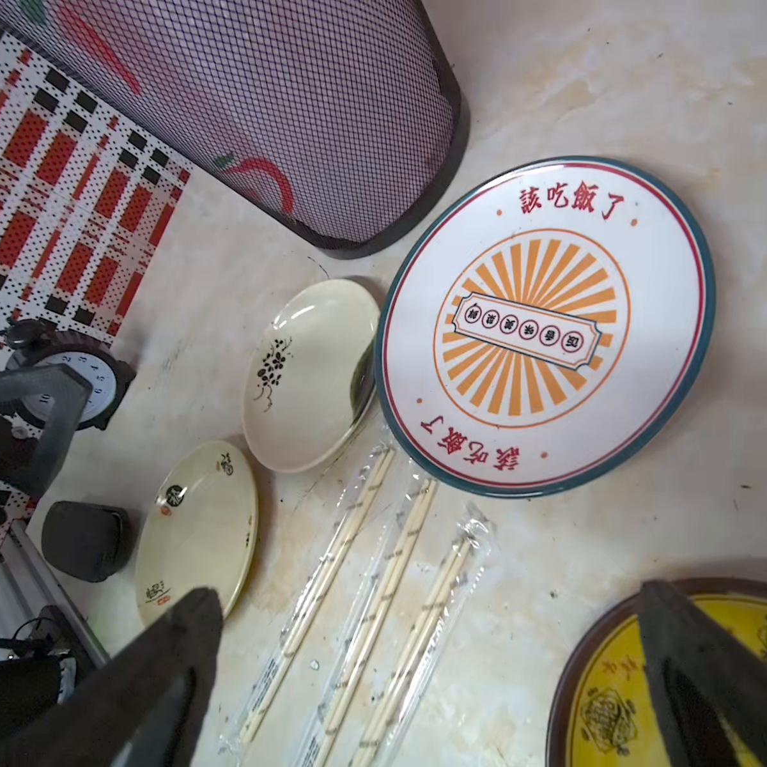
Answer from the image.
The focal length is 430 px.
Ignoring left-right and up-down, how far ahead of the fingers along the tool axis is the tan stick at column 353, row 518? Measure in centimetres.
The tan stick at column 353, row 518 is 16 cm ahead.
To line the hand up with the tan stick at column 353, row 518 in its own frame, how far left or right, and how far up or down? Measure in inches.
The gripper should go 2 in to the left and 5 in down.
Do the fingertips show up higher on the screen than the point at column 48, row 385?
No.
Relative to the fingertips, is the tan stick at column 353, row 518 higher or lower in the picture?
The tan stick at column 353, row 518 is higher in the picture.
